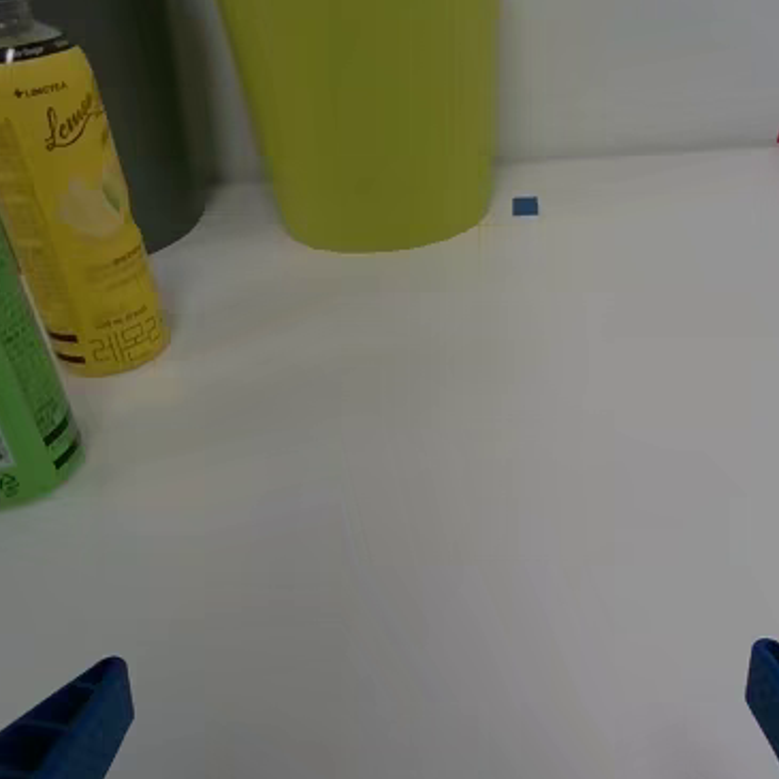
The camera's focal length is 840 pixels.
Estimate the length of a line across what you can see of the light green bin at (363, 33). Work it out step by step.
Physical span ≈ 16.6 cm
Opposite edges: (238, 65), (495, 40)
Span in pixels = √((495 − 238)² + (65 − 40)²) = 258 px
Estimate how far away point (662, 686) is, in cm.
27.0
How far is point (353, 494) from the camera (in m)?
0.36
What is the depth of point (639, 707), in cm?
26.4
